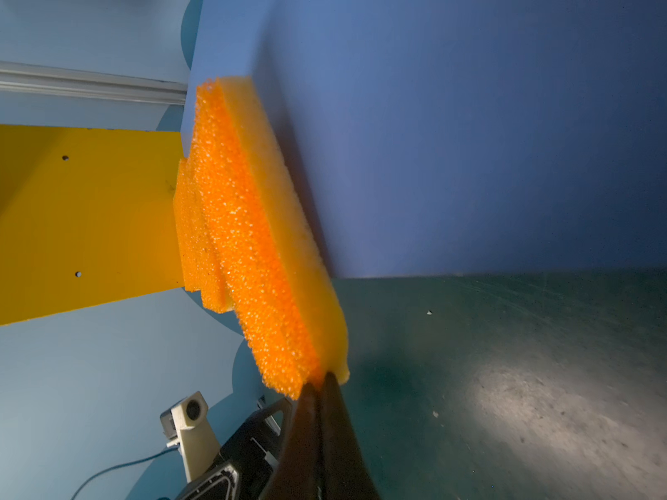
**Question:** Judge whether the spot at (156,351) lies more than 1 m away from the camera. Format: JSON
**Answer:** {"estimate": false}

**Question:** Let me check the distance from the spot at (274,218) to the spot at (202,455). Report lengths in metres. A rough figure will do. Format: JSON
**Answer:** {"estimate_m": 0.32}

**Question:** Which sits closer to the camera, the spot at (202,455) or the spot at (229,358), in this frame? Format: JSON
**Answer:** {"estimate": "spot at (202,455)"}

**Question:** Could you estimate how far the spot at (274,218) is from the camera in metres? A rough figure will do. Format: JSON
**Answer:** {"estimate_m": 0.10}

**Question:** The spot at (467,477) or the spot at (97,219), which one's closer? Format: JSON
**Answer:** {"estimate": "spot at (467,477)"}

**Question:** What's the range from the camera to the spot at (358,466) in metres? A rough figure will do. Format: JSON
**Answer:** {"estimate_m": 0.06}

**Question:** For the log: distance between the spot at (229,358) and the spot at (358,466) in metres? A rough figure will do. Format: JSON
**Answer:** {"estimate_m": 0.74}

